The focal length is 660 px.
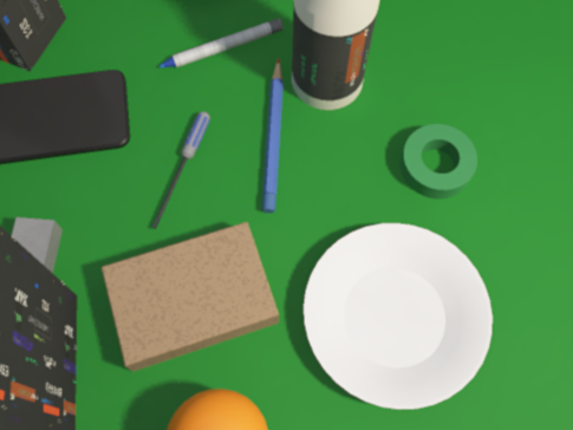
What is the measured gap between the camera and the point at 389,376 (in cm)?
49.2

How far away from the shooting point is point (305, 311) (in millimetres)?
498

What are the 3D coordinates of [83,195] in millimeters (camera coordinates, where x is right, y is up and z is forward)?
(-169, 16, 553)

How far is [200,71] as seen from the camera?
1.964 ft

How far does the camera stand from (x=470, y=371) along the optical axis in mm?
483

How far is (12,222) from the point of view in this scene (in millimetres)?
544

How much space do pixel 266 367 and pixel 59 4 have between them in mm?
374

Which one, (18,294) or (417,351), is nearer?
(18,294)

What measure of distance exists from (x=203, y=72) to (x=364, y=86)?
0.478ft

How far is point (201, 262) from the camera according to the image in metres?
0.50

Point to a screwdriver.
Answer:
[187, 154]

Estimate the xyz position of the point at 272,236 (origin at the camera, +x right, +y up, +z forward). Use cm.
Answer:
(-1.2, -1.8, 54.1)

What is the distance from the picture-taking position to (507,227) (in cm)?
54.5

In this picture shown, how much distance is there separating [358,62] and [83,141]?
9.45 inches

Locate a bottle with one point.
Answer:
[334,15]

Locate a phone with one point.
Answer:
(32, 119)

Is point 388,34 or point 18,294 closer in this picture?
point 18,294

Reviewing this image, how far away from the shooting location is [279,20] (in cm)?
60.6

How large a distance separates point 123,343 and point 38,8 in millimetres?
302
